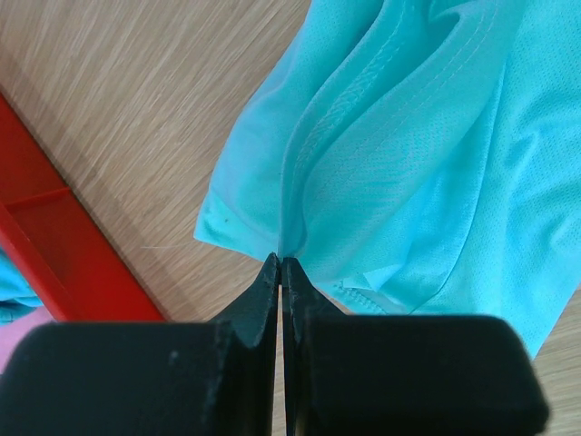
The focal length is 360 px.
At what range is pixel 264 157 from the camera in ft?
0.615

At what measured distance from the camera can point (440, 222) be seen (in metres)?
0.184

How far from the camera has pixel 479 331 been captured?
0.034 meters

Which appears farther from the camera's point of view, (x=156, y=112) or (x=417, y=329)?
(x=156, y=112)

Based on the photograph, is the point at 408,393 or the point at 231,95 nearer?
the point at 408,393

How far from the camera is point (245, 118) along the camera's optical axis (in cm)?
18.9

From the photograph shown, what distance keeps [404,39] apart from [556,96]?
0.069m

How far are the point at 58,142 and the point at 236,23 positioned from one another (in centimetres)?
20.7

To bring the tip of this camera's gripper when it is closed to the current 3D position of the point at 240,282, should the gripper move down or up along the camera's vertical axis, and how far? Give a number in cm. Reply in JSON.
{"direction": "down", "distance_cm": 3.0}

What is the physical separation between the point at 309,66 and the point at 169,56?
122mm

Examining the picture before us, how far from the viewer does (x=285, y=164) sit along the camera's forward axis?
6.70 inches

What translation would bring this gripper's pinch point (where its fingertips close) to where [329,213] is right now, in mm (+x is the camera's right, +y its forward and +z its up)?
(21, 22, 22)

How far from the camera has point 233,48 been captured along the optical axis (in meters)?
0.216

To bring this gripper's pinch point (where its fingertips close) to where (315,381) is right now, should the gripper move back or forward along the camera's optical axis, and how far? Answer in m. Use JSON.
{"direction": "back", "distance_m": 0.116}

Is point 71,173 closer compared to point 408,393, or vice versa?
point 408,393

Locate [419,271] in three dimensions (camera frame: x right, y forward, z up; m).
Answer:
(0.070, 0.195, -0.028)

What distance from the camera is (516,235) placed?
6.79 inches

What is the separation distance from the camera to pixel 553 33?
0.144m

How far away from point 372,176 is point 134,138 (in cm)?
19.9

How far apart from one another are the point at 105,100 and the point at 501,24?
26.4 centimetres

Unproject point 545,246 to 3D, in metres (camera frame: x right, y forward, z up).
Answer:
(0.122, 0.170, -0.013)

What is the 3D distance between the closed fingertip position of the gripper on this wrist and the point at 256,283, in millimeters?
37

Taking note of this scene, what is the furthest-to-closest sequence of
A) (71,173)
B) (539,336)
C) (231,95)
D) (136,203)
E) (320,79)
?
1. (71,173)
2. (136,203)
3. (231,95)
4. (539,336)
5. (320,79)

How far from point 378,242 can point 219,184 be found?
100mm

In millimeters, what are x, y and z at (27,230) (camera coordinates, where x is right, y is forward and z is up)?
(-201, 269, -8)

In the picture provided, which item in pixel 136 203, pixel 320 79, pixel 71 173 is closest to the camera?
pixel 320 79

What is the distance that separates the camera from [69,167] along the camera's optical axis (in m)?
0.318
